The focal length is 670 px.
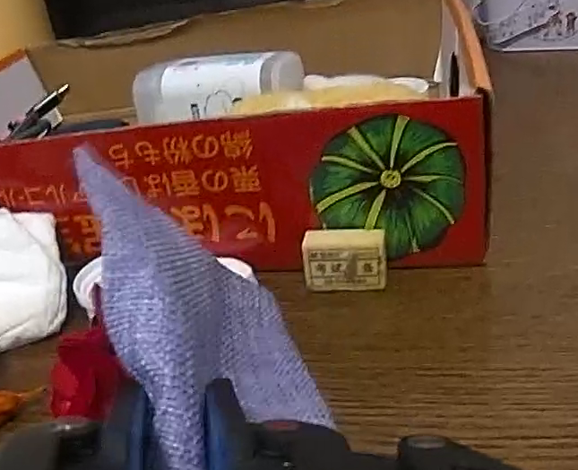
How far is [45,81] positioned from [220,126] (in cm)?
31.2

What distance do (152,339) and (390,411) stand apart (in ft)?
0.356

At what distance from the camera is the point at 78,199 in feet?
0.896

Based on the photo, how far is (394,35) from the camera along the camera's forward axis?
0.435 metres

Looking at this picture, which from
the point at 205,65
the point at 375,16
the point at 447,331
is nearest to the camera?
the point at 447,331

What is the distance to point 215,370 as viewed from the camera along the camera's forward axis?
126 millimetres

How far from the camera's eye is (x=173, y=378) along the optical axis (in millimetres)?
113

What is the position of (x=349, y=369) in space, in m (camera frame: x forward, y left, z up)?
(0.220, -0.021, -0.045)

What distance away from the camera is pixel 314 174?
24.9 cm

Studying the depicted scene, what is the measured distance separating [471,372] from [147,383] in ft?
0.428

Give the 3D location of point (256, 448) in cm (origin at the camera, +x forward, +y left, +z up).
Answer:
(9.7, 0.4, -3.2)

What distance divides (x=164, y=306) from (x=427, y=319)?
14.1cm

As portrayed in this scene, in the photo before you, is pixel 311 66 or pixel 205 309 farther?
pixel 311 66

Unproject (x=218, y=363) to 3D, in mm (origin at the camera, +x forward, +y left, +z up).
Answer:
(129, 14, -25)

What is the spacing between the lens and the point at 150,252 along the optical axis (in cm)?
12.5

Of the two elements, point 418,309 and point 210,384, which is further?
point 418,309

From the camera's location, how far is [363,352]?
22.8cm

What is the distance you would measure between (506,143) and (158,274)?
0.285 metres

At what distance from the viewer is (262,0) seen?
1.844ft

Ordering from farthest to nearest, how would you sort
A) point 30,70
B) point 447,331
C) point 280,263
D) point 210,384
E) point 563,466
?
point 30,70, point 280,263, point 447,331, point 563,466, point 210,384

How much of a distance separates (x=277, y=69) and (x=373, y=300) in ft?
0.422

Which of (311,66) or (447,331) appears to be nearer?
(447,331)

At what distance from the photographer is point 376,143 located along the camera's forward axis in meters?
0.238
